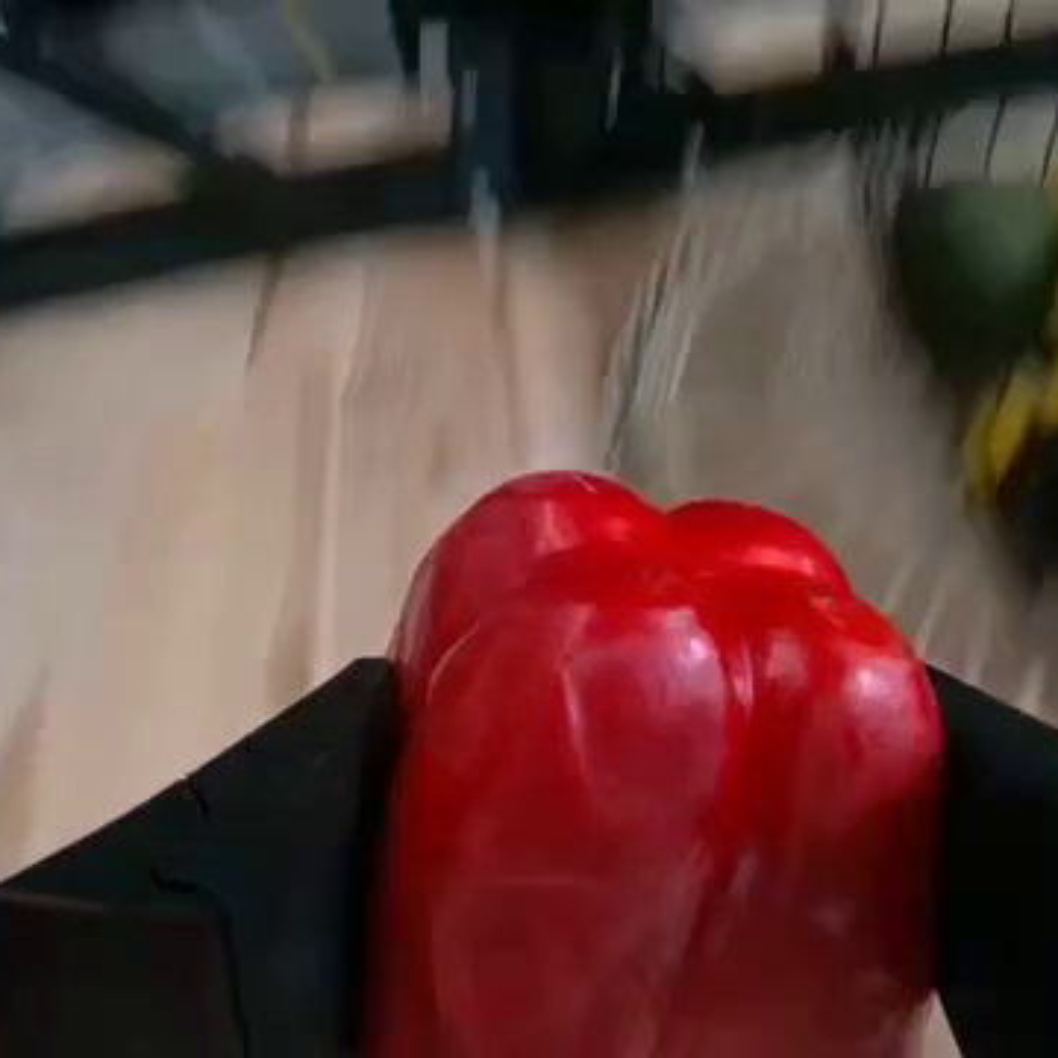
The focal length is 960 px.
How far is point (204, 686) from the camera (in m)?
0.337
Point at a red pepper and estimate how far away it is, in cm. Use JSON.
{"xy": [674, 765], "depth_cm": 7.4}
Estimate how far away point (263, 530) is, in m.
0.380
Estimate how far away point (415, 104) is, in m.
0.578
